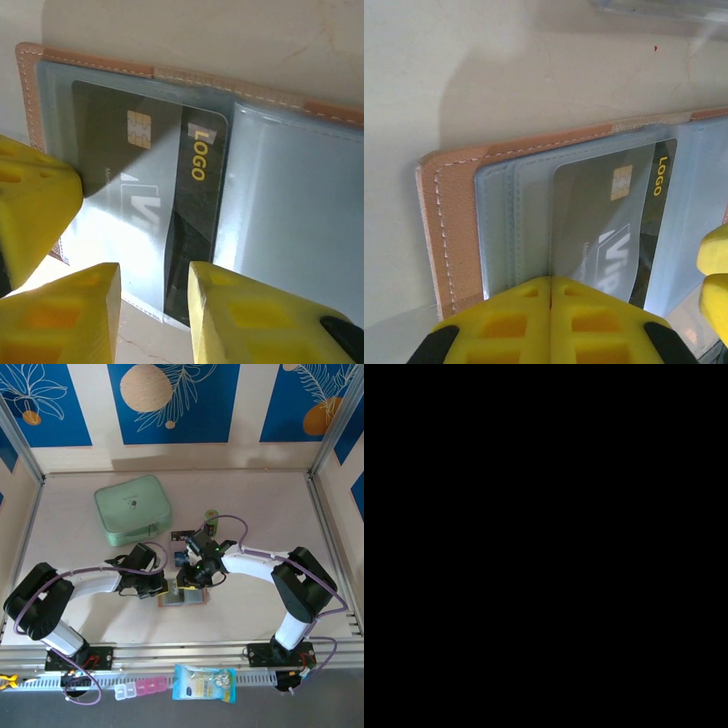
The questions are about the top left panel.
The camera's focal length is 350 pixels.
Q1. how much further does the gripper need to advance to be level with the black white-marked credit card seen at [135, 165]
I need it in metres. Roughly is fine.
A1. The black white-marked credit card seen at [135, 165] is 0.04m ahead.

